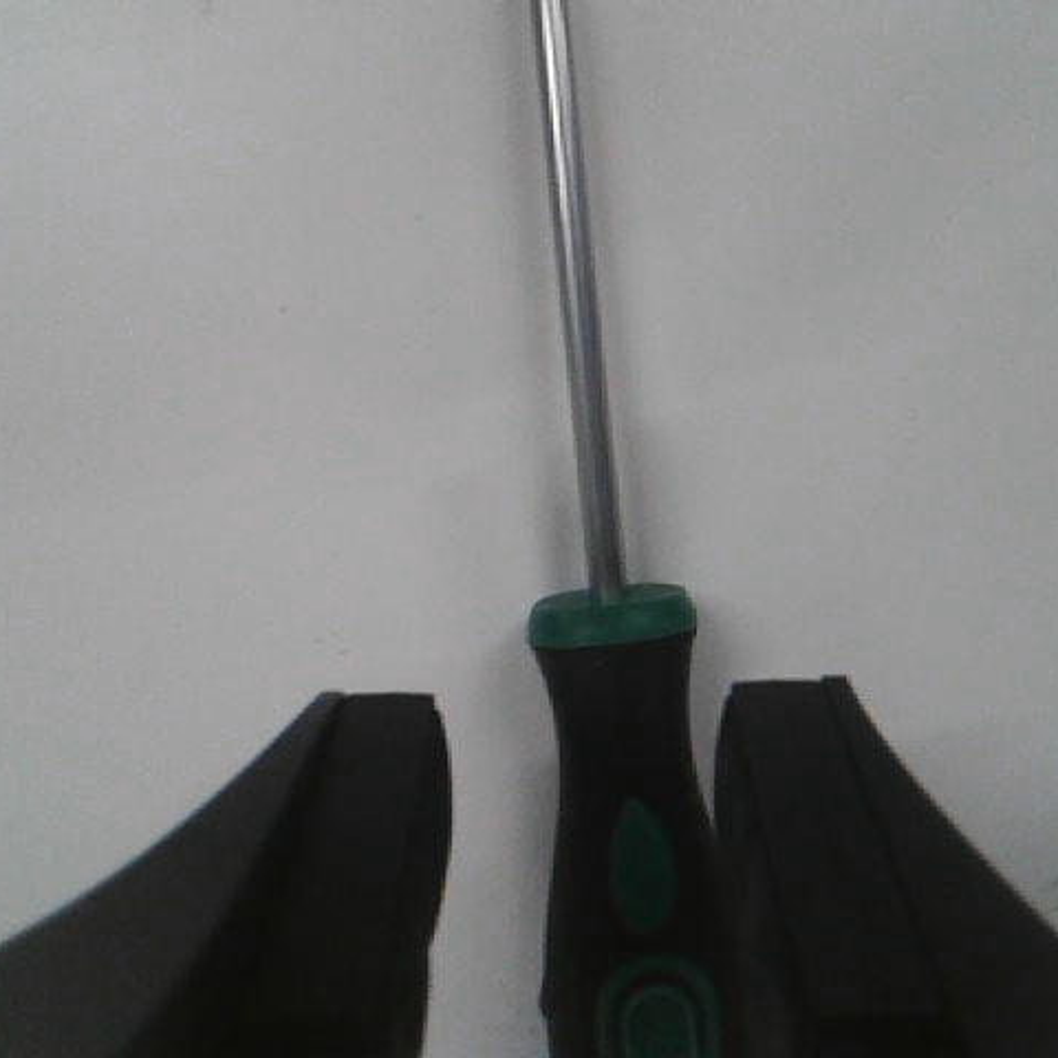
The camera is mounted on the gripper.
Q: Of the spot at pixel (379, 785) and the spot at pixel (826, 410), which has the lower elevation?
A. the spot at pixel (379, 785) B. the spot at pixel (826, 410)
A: B. the spot at pixel (826, 410)
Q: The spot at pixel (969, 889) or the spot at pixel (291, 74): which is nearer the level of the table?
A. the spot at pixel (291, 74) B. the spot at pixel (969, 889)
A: A. the spot at pixel (291, 74)
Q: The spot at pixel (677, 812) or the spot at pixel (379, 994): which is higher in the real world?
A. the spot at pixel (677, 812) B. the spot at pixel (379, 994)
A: B. the spot at pixel (379, 994)
